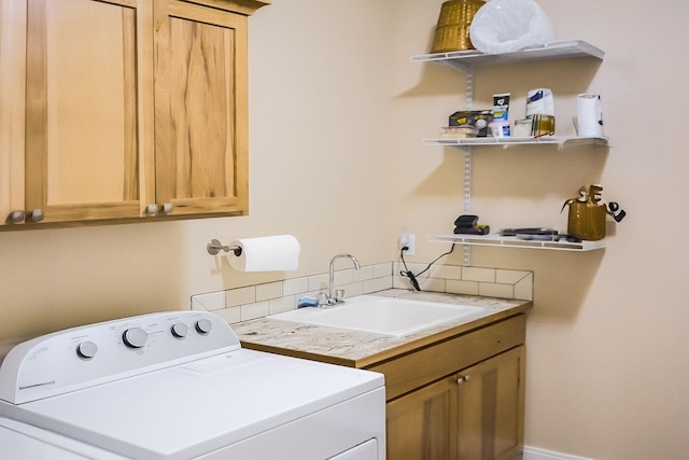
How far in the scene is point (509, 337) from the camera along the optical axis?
3277 mm

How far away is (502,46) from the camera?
3.14 metres

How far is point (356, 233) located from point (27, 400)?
1.89m

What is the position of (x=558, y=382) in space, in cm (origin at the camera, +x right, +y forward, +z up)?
(94, 337, -67)

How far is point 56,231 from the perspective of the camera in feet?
7.32

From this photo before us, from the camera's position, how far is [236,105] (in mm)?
2316

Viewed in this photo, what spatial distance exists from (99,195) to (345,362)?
881 mm

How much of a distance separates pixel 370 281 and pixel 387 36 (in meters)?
1.18

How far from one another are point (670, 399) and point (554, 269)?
0.69m

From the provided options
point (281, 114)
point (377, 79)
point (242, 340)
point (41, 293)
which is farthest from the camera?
point (377, 79)

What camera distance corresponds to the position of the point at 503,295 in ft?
11.5

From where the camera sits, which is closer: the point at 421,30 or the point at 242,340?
the point at 242,340

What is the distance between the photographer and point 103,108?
6.37ft

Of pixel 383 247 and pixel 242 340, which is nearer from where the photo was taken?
pixel 242 340

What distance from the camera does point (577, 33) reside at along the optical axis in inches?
128

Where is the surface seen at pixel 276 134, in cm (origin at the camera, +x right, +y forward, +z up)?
(-27, 305, 38)

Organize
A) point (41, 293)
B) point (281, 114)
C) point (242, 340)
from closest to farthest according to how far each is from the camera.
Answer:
point (41, 293) < point (242, 340) < point (281, 114)

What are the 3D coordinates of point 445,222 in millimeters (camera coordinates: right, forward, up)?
(474, 3611, 36)

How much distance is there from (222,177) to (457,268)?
1615 mm

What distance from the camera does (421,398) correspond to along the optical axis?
2656mm

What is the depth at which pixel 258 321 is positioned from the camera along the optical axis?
293cm

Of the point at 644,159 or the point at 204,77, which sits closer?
the point at 204,77

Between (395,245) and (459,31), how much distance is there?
107cm
